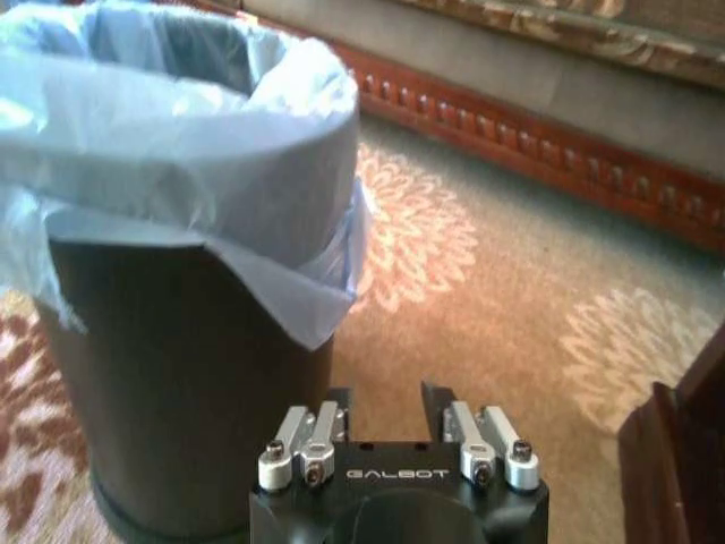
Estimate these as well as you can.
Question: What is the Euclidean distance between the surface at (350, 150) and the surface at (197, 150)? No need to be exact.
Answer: Just about 0.09 m.

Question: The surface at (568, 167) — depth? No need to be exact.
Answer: Its depth is about 0.65 m.

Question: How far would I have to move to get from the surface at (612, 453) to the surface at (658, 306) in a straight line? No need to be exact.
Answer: That's roughly 0.32 m.

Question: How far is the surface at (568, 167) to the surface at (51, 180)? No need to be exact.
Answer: Estimated: 0.71 m.

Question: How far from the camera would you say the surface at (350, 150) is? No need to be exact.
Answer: 0.22 m, roughly.

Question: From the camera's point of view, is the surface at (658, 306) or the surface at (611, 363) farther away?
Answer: Looks like the surface at (658, 306).

